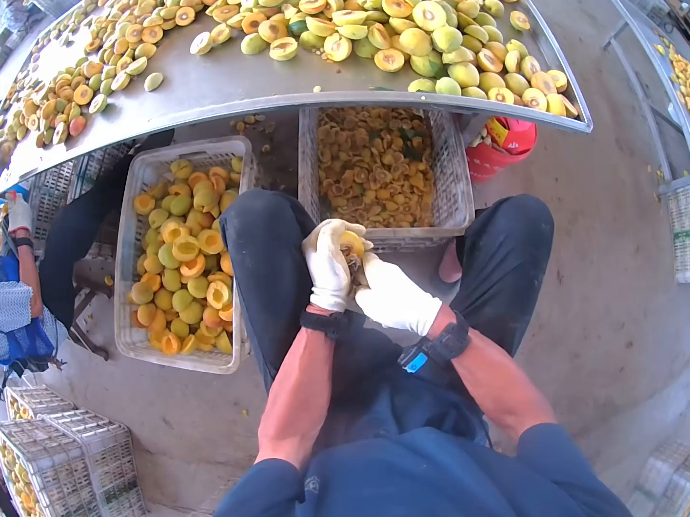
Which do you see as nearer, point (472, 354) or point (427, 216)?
point (472, 354)

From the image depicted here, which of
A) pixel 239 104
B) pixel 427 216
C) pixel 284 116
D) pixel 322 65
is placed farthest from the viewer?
pixel 284 116

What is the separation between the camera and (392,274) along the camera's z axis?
1.294 ft

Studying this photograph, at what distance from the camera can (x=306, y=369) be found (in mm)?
371

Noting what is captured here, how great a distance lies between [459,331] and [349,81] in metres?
0.461

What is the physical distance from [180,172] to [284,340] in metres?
0.539

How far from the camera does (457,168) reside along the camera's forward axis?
0.604m

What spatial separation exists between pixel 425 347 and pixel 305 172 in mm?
421

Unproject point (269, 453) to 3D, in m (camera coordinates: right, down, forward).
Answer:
(-0.087, 0.234, 0.295)

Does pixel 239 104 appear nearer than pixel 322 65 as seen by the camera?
Yes

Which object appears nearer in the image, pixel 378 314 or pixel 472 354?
pixel 472 354

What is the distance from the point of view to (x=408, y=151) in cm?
76.1

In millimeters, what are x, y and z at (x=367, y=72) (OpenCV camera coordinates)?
(48, -353, 491)

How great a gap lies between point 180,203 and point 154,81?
312 mm

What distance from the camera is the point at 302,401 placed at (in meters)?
0.356

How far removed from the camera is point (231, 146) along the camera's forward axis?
0.610 meters

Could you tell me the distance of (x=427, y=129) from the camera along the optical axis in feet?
2.493

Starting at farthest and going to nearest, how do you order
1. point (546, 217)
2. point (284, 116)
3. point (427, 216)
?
point (284, 116) > point (427, 216) > point (546, 217)

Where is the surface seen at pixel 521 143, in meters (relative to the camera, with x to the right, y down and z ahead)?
(0.427, -0.274, 0.587)

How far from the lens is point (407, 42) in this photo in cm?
42.7

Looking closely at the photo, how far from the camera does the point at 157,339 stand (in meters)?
0.607

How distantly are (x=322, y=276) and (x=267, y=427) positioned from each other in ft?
0.704

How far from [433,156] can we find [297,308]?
0.589 meters
